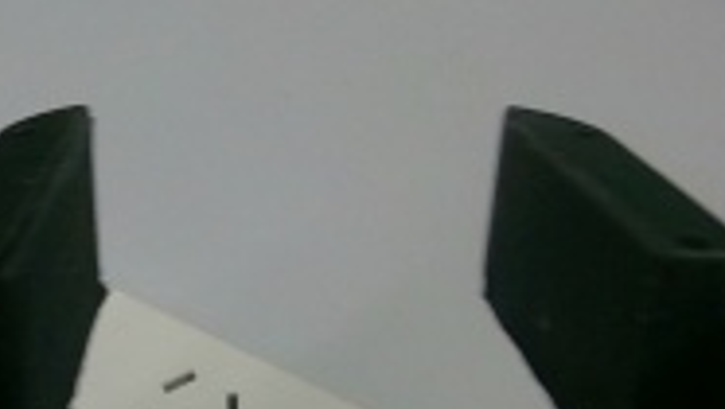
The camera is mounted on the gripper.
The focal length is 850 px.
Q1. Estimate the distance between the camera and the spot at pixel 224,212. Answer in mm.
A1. 260 millimeters.

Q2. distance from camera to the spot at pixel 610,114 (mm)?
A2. 308 millimeters.

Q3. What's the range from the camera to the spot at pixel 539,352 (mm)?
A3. 101 millimeters.

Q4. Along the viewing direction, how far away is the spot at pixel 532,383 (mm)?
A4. 231 millimeters.

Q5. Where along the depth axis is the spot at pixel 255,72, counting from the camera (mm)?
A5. 306 millimeters.

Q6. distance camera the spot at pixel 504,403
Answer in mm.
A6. 227 millimeters.

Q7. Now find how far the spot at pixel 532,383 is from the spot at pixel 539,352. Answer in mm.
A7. 136 millimeters.

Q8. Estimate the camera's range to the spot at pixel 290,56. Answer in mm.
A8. 315 millimeters.

